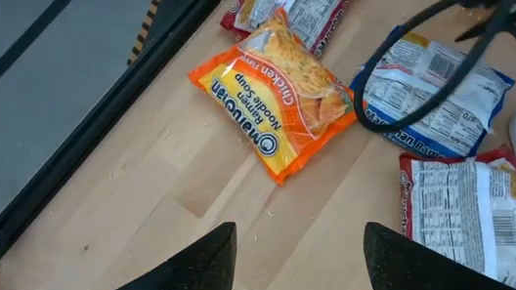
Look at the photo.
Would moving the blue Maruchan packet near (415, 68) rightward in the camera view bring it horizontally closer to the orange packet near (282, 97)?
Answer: No
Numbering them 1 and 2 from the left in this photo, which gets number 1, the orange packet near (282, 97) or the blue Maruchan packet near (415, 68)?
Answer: The orange packet
